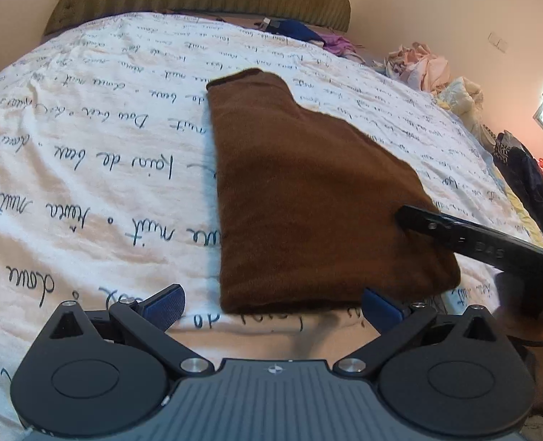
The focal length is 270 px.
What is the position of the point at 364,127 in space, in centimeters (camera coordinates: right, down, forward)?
(15.2, -15.3, 40.3)

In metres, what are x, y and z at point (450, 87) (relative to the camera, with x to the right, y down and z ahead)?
(0.674, -0.508, 0.758)

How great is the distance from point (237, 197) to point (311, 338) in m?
0.104

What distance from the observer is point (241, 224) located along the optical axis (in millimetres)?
168

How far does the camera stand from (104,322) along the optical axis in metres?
0.075

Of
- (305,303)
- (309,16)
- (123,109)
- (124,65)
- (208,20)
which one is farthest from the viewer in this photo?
(309,16)

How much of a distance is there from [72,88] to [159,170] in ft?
0.637

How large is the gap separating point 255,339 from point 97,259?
109mm

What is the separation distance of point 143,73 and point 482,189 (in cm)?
61.5

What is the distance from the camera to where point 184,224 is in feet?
0.602

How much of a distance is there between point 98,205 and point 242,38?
0.498 meters

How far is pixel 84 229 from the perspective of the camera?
149mm

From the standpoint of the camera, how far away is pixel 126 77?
0.278 metres

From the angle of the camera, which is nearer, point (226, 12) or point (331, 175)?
point (331, 175)

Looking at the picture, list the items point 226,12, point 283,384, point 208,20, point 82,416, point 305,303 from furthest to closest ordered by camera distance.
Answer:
1. point 226,12
2. point 208,20
3. point 305,303
4. point 283,384
5. point 82,416

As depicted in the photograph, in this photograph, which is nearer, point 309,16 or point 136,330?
point 136,330

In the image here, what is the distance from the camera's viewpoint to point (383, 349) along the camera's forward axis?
0.214ft

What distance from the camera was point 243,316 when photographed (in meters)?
0.149

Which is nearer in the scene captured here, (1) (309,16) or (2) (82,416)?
(2) (82,416)

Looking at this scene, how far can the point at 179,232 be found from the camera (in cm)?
17.8

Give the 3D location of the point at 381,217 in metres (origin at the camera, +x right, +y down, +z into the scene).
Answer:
(0.091, -0.002, 0.210)

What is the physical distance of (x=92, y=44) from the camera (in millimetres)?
302

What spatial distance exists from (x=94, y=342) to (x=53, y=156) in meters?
0.200
